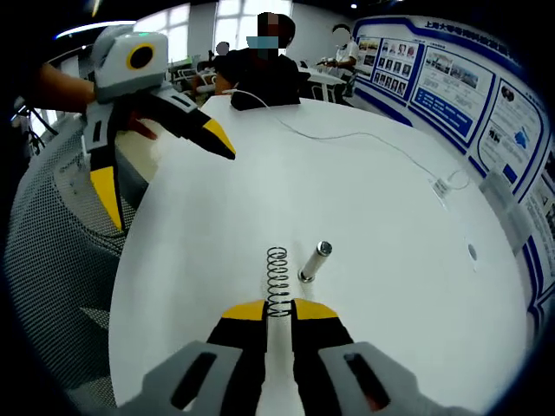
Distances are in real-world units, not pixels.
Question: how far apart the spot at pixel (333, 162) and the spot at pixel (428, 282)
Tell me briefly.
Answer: Close to 25.5 cm.

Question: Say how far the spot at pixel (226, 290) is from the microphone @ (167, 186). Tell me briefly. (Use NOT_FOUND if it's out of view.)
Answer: NOT_FOUND

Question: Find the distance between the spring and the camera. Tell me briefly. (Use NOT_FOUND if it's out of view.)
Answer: 16.6 cm.

